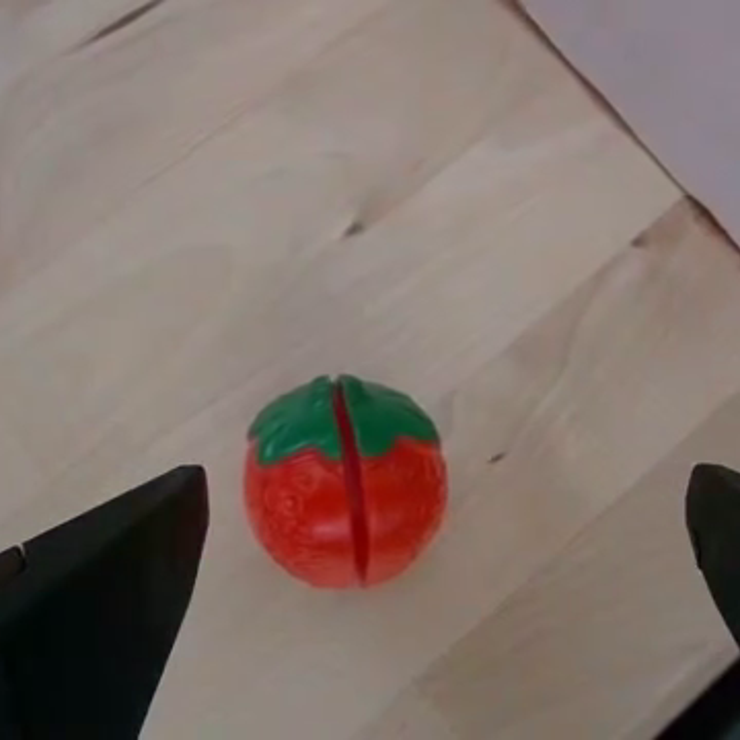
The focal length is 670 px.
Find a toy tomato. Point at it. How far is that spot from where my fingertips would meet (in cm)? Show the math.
Where the fingertips would meet: at (429, 493), depth ≈ 11.0 cm
Toy tomato: at (346, 486), depth ≈ 12.5 cm
Forward = object depth − fingertip depth = 12.5 − 11.0 = 1.5 cm
Right of the fingertips ≈ -1.4 cm
Down from the fingertips ≈ 0.1 cm
Distance = √(forward² + right² + down²) = √(1.5² + (-1.4)² + 0.1²) = 2.1 cm
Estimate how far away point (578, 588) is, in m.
0.15
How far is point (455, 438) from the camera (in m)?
0.16
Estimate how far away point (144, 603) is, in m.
0.08
